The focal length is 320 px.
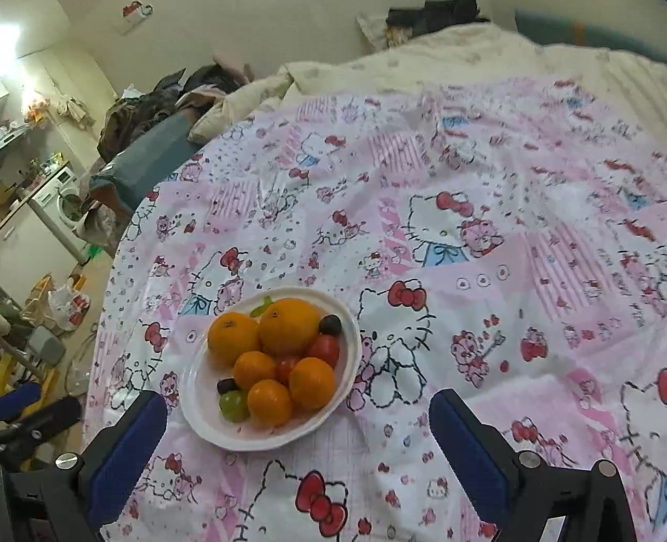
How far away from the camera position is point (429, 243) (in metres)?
0.36

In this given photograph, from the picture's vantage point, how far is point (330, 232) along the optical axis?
0.42 meters

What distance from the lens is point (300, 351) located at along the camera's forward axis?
301mm

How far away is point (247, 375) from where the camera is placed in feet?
0.92

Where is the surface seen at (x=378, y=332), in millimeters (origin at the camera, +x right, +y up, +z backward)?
(44, -59, -307)

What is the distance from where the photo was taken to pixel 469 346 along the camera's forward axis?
262 mm

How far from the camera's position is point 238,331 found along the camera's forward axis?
12.20 inches

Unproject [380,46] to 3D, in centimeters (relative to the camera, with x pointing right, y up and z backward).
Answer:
(25.2, 106.2, -123.7)

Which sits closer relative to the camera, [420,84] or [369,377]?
[369,377]

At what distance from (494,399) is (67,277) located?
2.86m

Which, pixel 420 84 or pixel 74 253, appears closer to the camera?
pixel 420 84

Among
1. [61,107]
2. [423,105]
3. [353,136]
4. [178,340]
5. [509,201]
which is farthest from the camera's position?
[61,107]

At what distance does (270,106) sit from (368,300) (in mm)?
739

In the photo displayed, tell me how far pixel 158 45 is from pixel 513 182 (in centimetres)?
168.9

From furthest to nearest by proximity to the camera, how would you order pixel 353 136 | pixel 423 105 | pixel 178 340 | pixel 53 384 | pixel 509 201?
pixel 53 384 > pixel 353 136 > pixel 423 105 > pixel 178 340 > pixel 509 201

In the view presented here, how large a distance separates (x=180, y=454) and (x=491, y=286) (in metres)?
0.36

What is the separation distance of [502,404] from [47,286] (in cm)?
234.6

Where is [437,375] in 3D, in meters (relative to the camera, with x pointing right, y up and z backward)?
(0.092, -0.088, -0.257)

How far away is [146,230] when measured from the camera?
1.736ft

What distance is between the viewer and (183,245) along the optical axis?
0.51 meters

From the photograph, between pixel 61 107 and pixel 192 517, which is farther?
pixel 61 107

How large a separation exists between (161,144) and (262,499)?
764 millimetres

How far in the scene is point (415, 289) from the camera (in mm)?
316
